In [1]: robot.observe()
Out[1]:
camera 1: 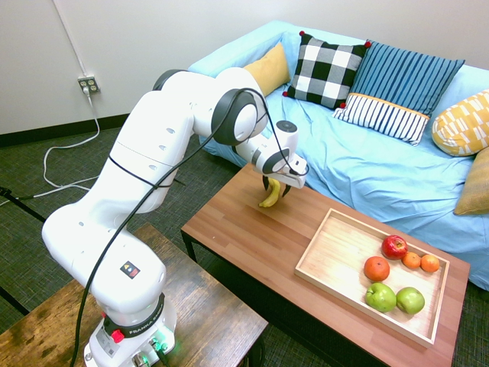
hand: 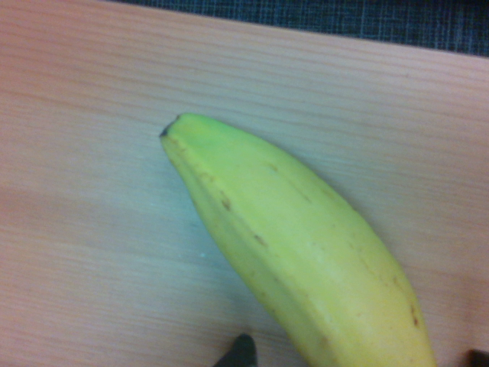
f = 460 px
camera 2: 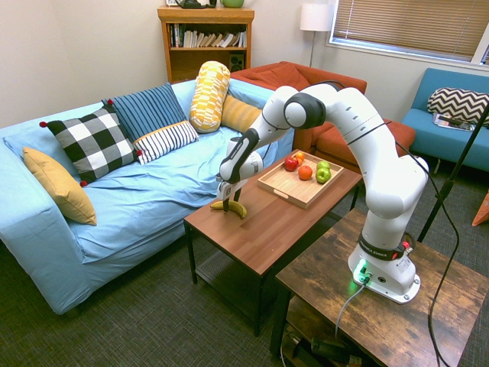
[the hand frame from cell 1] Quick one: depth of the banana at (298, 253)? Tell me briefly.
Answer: I'd estimate 0.111 m.
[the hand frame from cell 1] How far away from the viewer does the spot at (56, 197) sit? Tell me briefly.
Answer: Its depth is about 0.154 m.
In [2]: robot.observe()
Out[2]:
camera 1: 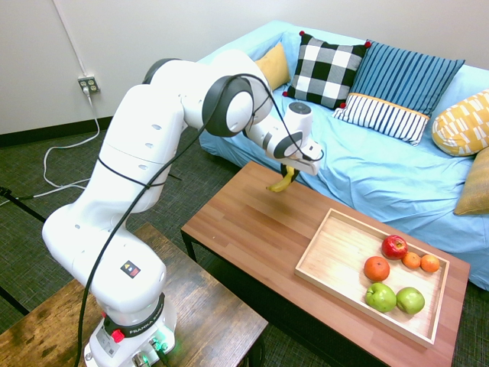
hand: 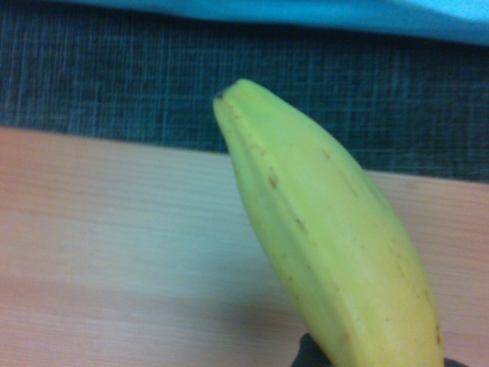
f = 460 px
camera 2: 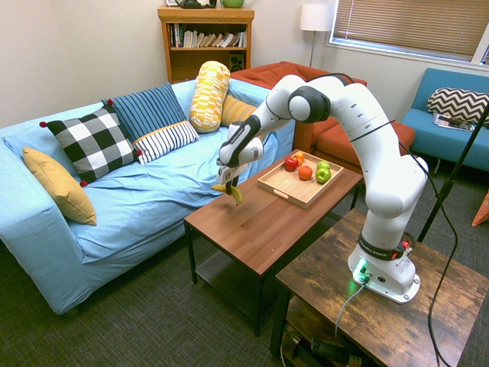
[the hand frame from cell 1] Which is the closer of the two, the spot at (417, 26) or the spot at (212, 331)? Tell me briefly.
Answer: The nearer one is the spot at (212, 331).
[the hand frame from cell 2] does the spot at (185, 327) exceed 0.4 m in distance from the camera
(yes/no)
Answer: no
